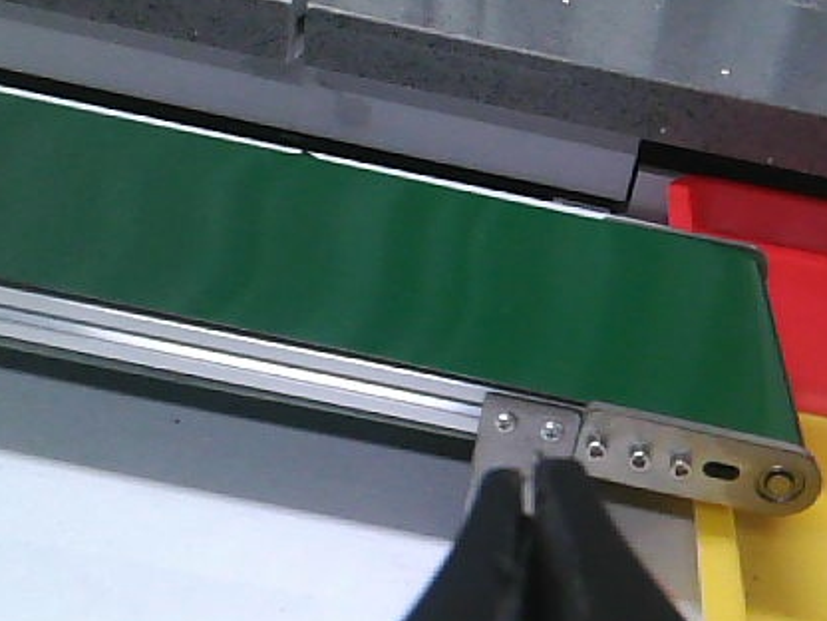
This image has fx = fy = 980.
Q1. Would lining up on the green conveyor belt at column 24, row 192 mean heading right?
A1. nope

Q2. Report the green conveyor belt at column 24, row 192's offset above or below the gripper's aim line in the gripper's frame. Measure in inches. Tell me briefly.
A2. Go 1.3 inches down.

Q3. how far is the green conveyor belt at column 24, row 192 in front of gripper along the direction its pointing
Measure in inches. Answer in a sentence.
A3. Only counting the approach direction, the green conveyor belt at column 24, row 192 is forward of the fingertip plane by 10.7 inches.

